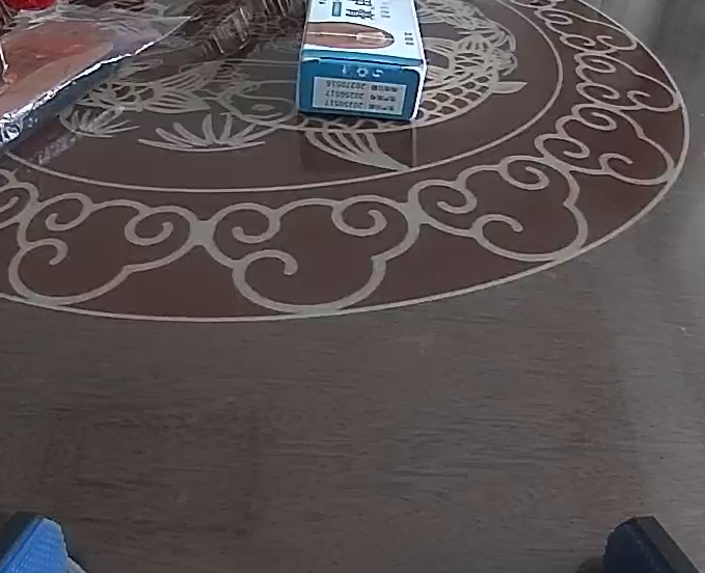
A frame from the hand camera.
From where the camera sits, does pixel (162, 473) lie nearer than pixel (292, 340)? Answer yes or no. Answer: yes
Find which of pixel (4, 132) and pixel (602, 448) lies farther from the camera. Answer: pixel (4, 132)
When you look at this photo, can you tell me which of the two, pixel (19, 290) or pixel (521, 432), is positioned farther away from the camera that took it? Answer: pixel (19, 290)
what is distance of pixel (105, 359) to the camera
Round it. Answer: 14 centimeters
Measure the straight-line distance from pixel (521, 432) to pixel (105, 359). Round it. Answer: 9 centimeters
Find the real distance, not the image one, between pixel (19, 290) and pixel (292, 340). Round it. Answer: 8 centimeters
